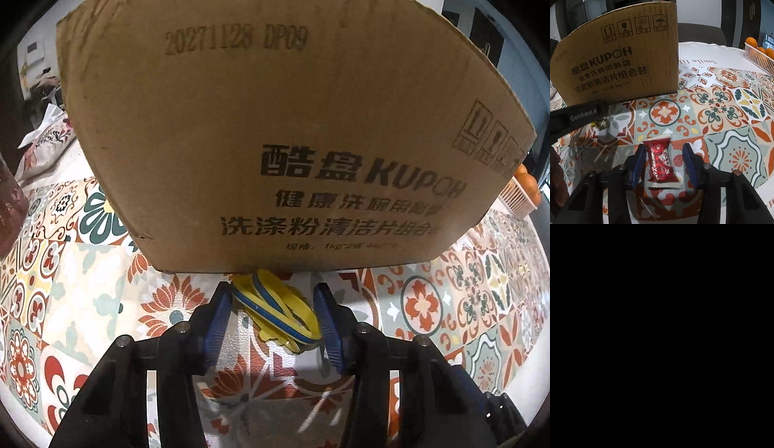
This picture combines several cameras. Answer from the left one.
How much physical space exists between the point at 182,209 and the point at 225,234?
0.077ft

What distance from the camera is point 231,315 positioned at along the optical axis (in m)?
0.121

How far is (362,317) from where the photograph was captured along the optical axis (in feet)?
0.415

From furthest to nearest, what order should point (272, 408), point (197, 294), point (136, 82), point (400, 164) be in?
1. point (197, 294)
2. point (272, 408)
3. point (400, 164)
4. point (136, 82)

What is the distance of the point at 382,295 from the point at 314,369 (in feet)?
0.237

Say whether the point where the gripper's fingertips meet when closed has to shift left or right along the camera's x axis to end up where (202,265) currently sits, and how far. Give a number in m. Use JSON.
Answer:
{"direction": "left", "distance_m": 0.041}

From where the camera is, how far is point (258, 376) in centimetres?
10.2

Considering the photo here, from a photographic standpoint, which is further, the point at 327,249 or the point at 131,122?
the point at 327,249

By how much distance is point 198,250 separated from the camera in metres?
0.103

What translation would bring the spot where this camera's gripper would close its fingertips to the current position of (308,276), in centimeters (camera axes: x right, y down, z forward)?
(2.5, -0.6, 1.0)

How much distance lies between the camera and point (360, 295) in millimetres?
136

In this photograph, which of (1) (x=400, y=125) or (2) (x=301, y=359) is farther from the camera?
(2) (x=301, y=359)

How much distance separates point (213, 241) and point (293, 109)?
0.230 ft

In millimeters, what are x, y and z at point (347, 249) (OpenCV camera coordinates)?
(42, 8, 114)

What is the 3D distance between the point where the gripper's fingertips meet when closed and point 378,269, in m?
0.085

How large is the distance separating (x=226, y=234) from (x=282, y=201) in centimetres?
3.1

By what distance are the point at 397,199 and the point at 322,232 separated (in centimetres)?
3.8

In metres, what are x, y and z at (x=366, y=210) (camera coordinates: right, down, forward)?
(0.041, -0.010, 0.085)

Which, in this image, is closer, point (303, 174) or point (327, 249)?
point (303, 174)

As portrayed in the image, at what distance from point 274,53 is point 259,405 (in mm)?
150

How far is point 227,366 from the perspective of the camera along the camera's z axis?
104 millimetres

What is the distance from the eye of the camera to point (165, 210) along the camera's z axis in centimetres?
7.6

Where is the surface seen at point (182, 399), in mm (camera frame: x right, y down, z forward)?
(-27, 49, 44)

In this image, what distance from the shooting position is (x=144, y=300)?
119mm

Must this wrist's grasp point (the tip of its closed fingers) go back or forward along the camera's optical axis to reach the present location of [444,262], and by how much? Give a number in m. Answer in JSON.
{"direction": "forward", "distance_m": 0.028}

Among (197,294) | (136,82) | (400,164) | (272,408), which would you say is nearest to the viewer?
(136,82)

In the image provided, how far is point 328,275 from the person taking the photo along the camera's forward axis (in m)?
0.143
